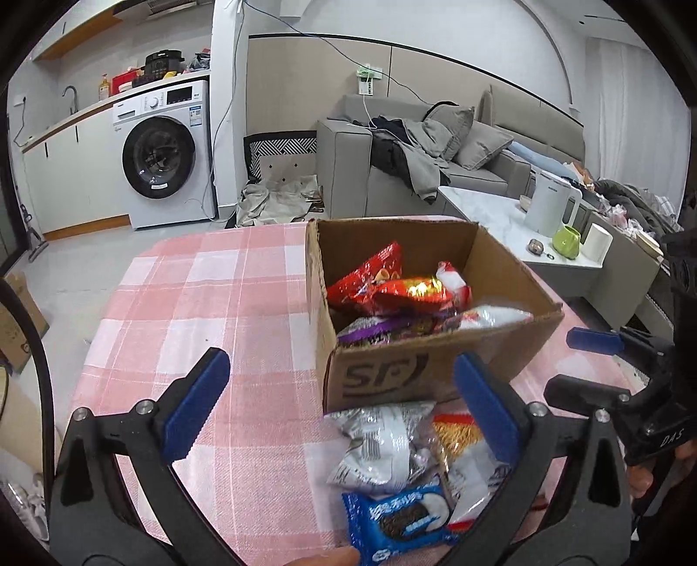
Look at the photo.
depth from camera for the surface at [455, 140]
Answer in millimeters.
About 1670 millimeters from the camera.

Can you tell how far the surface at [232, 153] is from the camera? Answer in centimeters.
I'd say 143.3 centimeters.

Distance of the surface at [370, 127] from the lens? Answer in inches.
Maybe 64.8 inches.

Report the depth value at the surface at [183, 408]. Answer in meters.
Maybe 0.064 meters.

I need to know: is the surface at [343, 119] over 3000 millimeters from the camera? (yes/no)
No

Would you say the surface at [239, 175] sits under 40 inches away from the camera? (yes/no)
No

